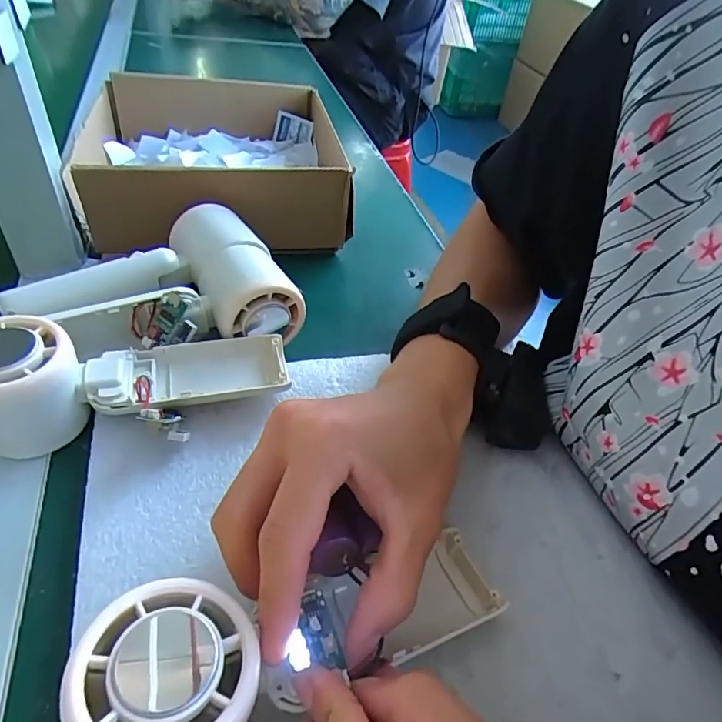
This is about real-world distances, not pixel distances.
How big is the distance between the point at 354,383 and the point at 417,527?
14.2 cm

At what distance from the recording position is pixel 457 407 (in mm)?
238

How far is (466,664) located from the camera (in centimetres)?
21.4

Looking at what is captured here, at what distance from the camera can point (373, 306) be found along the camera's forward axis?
0.393 metres

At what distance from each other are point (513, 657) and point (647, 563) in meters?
0.083

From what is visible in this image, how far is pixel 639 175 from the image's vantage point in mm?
212

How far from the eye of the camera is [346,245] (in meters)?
0.433

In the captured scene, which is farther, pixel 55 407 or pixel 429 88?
pixel 429 88

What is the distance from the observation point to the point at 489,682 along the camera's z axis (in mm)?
209

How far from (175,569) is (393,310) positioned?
238 millimetres

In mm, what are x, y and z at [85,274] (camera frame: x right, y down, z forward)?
(-169, -53, 311)

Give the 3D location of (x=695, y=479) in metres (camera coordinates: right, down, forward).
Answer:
(0.147, 0.052, 0.222)

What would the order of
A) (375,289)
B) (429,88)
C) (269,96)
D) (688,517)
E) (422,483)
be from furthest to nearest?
(429,88), (269,96), (375,289), (688,517), (422,483)

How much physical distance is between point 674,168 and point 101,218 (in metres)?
0.359

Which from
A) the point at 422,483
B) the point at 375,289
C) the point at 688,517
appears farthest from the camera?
the point at 375,289

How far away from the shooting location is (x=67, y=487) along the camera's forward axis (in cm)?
25.8

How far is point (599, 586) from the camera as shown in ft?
0.776

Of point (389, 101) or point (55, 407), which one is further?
point (389, 101)

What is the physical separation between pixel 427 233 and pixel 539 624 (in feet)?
1.153

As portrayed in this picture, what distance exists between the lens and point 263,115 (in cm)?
57.1

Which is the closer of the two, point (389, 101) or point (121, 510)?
point (121, 510)

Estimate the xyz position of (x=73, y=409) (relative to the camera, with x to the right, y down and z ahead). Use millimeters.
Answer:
(-152, 26, 267)

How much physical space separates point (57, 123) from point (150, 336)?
105.5 cm
